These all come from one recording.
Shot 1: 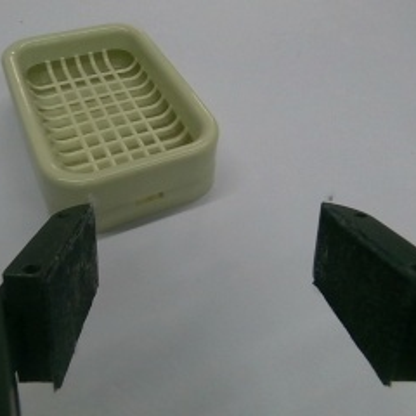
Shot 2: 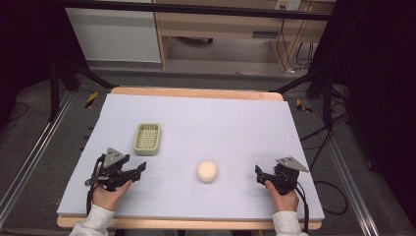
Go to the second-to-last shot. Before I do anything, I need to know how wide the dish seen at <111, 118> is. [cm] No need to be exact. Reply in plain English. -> Roughly 8 centimeters.
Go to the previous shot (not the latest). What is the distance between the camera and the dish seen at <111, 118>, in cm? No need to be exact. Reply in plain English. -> I'd say 20 centimeters.
